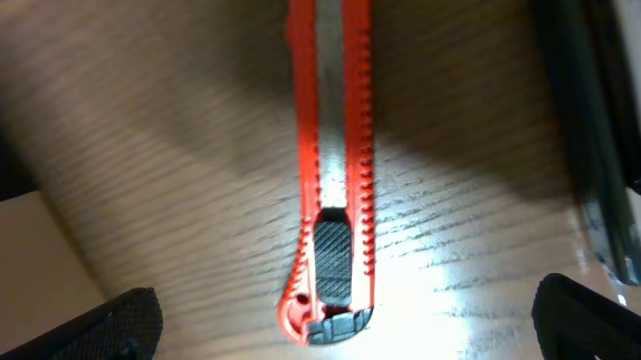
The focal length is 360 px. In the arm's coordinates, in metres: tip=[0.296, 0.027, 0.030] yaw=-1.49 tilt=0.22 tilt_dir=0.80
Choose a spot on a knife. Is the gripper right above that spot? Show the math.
Knife: pixel (329, 184)
Going straight down, the gripper lands at: (348, 248)
Offset right in the picture ≈ -0.007 m
Offset up in the picture ≈ 0.023 m
Picture right, in the arm's axes = (cos(yaw), sin(yaw)) = (cos(-1.49), sin(-1.49)) = (0.081, -0.997)
Picture up, in the arm's axes = (-sin(yaw), cos(yaw)) = (0.997, 0.081)
Move = offset right × picture right + offset up × picture up = -0.007 × (0.081, -0.997) + 0.023 × (0.997, 0.081) = (0.022, 0.009) m
New position = tip + move = (0.296, 0.027) + (0.022, 0.009) = (0.318, 0.036) m
Distance to move = √(0.022² + 0.009²) = 0.024 m
Lined up (within 0.02 m)? 0.024 ≥ 0.02, so no
